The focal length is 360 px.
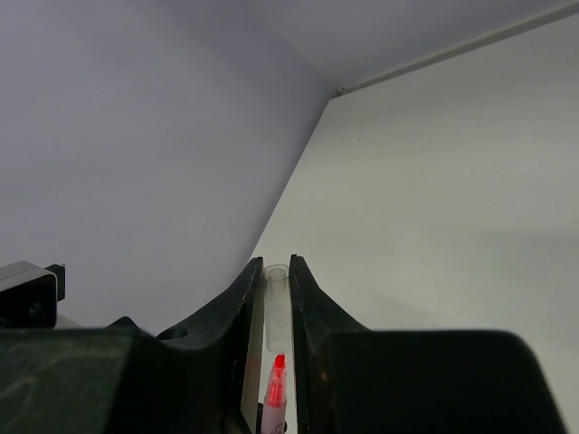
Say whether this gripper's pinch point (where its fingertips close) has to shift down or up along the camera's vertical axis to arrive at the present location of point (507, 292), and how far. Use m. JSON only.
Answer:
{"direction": "down", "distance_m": 0.047}

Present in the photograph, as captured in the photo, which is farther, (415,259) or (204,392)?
(415,259)

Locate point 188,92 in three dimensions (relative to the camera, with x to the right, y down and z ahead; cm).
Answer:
(-19.7, -24.4, 68.3)

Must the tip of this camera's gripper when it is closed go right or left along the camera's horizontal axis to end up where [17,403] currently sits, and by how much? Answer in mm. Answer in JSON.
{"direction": "left", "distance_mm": 18}

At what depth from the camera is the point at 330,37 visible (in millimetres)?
679

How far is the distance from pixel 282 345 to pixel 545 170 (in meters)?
0.338

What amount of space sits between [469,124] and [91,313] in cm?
67.6

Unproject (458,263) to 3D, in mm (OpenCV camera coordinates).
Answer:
(176, 46, 375)

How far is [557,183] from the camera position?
336 millimetres

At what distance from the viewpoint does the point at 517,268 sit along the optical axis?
1.072 feet

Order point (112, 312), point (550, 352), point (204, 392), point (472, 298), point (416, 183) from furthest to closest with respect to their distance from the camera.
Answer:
point (112, 312), point (416, 183), point (472, 298), point (550, 352), point (204, 392)

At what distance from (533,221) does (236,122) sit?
56.2 centimetres

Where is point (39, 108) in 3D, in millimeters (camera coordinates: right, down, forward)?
(-408, -181, 573)

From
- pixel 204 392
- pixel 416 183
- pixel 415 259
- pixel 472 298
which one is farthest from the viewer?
pixel 416 183

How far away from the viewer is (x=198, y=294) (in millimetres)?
722

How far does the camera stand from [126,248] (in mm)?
651

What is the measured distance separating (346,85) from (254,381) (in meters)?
0.776

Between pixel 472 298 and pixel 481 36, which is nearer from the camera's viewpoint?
pixel 472 298

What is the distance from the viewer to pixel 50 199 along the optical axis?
1.933 feet

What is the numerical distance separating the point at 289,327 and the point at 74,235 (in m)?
0.593

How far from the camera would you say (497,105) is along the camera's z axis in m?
0.439

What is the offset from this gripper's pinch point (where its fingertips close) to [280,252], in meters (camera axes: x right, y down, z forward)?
(-0.014, 0.042, 0.511)

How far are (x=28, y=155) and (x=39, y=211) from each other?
0.296ft

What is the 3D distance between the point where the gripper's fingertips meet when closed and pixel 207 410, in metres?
0.092

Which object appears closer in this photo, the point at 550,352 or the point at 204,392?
the point at 204,392

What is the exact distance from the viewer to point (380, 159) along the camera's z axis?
1.868 ft

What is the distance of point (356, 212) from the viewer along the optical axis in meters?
0.549
